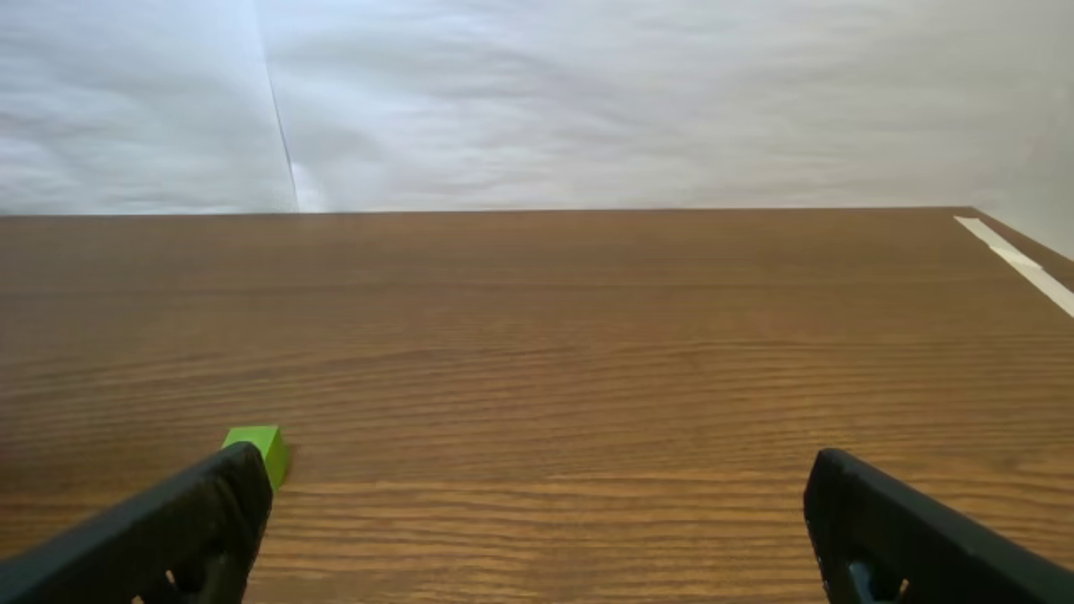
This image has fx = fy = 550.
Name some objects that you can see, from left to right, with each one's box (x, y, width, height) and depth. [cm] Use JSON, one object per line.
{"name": "green cube", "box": [222, 426, 67, 66], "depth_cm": 30.1}
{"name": "white tape strip", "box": [955, 216, 119, 101], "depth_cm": 52.2}

